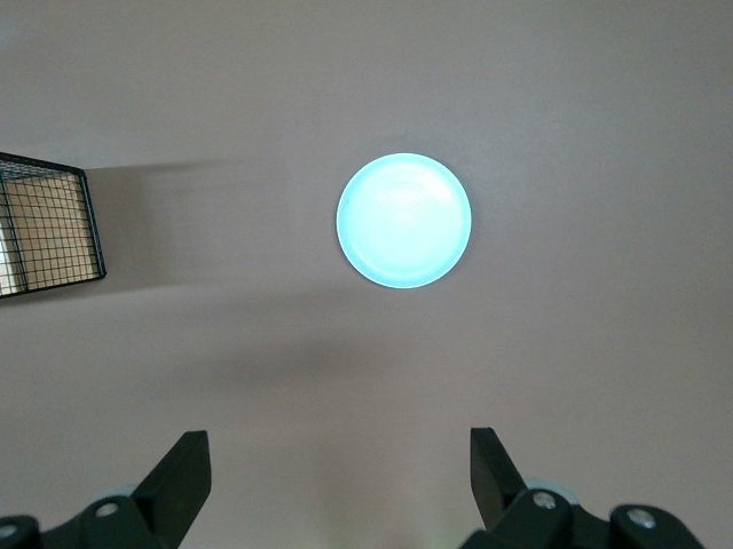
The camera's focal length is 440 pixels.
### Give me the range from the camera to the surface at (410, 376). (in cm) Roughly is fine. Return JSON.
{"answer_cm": 65}

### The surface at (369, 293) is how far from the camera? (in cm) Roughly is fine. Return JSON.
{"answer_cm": 64}

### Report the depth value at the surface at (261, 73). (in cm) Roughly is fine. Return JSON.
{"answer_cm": 60}

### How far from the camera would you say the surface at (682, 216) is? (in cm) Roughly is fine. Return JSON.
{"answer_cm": 62}

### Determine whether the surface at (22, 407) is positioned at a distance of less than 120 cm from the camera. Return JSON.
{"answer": true}

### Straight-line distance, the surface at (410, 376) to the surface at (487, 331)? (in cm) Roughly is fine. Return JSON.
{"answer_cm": 13}

